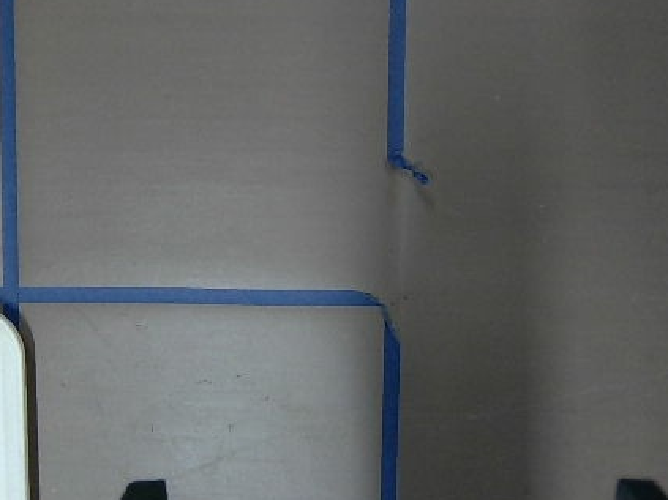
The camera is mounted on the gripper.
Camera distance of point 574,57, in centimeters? 43.8cm
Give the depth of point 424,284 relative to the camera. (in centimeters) 45.5cm
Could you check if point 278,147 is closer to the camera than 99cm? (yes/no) Yes
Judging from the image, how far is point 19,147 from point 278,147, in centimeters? 16.1cm
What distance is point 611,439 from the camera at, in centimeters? 45.9cm
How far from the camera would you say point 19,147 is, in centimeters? 45.6cm
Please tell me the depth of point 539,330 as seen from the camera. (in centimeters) 45.5cm
